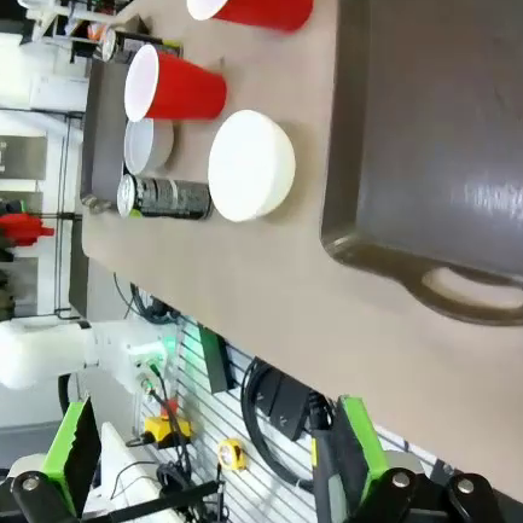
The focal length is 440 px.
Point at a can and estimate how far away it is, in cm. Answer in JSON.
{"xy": [143, 197], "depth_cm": 50.1}
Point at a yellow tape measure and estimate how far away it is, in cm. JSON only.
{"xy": [231, 454], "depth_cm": 76.9}
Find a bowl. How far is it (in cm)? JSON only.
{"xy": [253, 164], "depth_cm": 40.7}
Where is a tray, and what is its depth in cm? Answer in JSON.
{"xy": [459, 144], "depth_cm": 27.3}
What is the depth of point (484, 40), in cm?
23.9
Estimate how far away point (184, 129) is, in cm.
61.6
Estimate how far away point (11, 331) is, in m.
0.83
